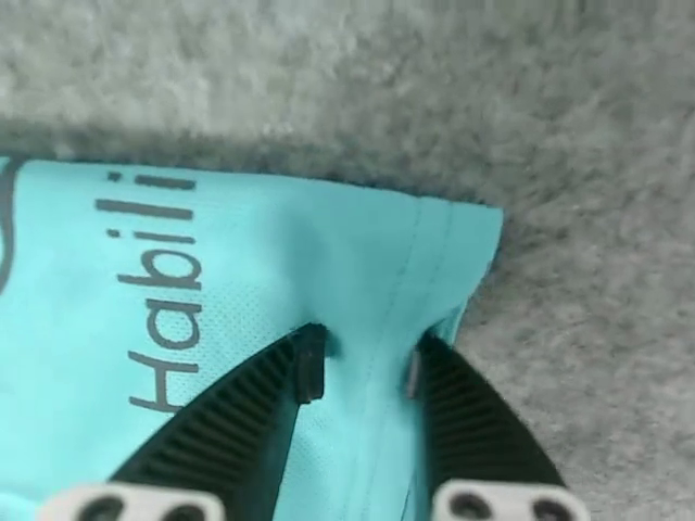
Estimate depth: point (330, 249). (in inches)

4.3 in.

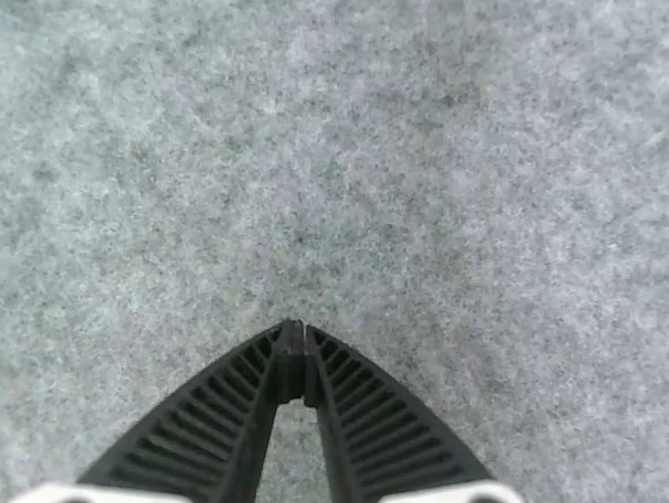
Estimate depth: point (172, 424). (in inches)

3.5 in.

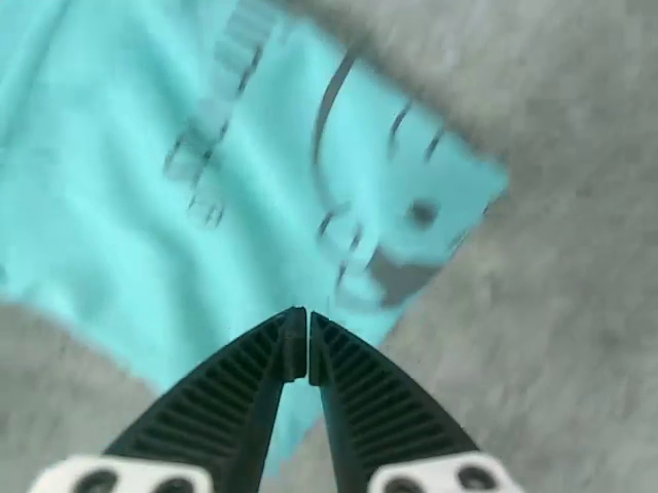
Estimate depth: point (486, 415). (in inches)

8.9 in.

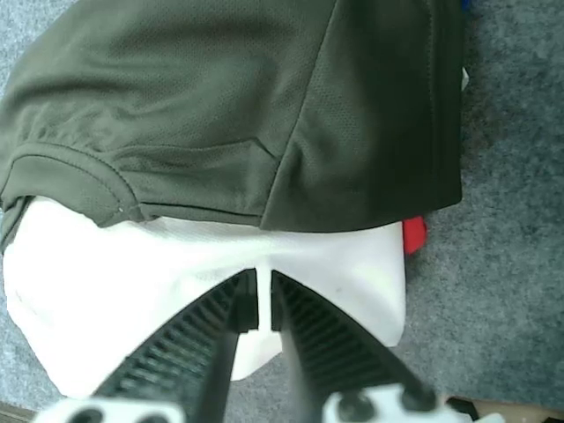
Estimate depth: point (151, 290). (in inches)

6.5 in.

